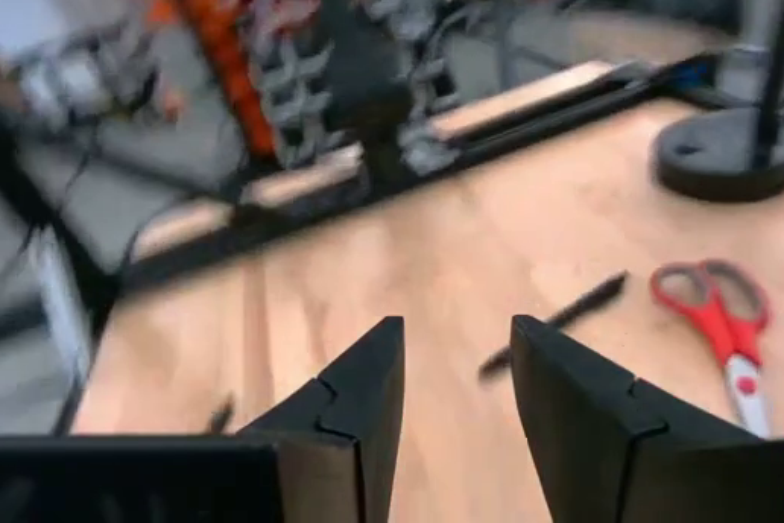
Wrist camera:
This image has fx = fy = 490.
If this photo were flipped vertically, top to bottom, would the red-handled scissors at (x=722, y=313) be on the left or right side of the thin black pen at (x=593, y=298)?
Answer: right
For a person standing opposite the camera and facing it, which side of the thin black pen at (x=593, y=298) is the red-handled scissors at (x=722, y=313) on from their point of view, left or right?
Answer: left
